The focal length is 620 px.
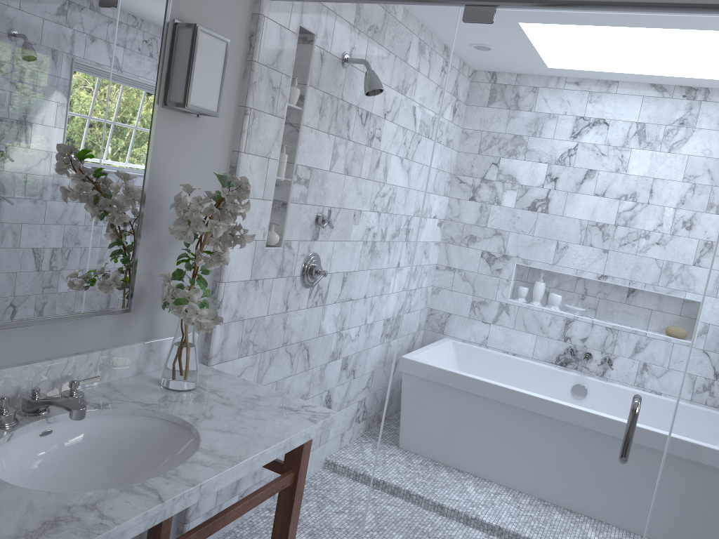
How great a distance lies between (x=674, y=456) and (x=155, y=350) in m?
3.88

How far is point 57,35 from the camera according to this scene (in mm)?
1546

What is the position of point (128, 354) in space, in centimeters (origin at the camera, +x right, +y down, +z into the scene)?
(-74, 27, 200)

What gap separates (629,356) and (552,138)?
2379mm

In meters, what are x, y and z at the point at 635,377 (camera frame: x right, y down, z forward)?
(2.36, 0.93, 5.31)

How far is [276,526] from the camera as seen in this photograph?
199 cm

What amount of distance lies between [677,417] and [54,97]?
16.9 ft

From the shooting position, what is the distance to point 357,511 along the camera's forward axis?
442 cm

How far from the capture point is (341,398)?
5118mm

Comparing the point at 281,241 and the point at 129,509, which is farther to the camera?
the point at 281,241

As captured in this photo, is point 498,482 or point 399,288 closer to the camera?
point 498,482

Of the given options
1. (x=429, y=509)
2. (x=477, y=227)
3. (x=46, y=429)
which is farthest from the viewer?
(x=477, y=227)

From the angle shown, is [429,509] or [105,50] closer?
[105,50]

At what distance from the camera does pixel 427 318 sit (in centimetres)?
613

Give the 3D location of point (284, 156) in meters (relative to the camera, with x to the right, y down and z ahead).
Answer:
(-0.68, -1.02, 5.59)

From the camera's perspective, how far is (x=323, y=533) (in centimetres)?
427

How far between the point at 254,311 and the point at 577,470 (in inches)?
106

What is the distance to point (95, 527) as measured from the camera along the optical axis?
1.20 m

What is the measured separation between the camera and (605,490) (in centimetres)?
443

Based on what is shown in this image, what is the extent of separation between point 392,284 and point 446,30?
9.25 feet

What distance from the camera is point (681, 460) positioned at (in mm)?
4413

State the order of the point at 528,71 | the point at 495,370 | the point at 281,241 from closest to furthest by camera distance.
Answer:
the point at 281,241 < the point at 495,370 < the point at 528,71

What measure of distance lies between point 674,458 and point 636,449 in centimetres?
26
